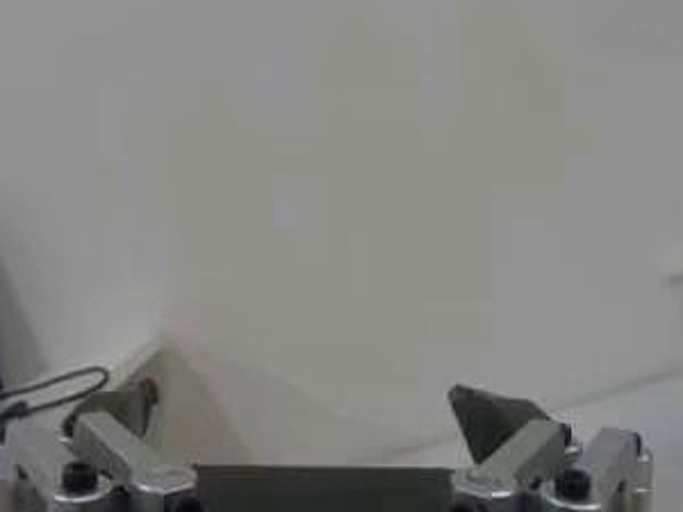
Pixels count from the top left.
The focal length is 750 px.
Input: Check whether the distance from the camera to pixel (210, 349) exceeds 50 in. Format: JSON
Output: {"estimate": false}
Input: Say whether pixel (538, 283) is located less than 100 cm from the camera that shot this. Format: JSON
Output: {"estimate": true}
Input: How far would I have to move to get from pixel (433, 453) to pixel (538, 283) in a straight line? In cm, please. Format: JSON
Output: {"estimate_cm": 19.1}
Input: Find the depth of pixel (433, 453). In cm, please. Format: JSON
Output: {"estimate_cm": 74.0}
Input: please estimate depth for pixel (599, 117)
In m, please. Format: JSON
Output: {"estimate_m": 0.669}
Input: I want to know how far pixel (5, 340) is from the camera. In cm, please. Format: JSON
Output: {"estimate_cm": 81.7}
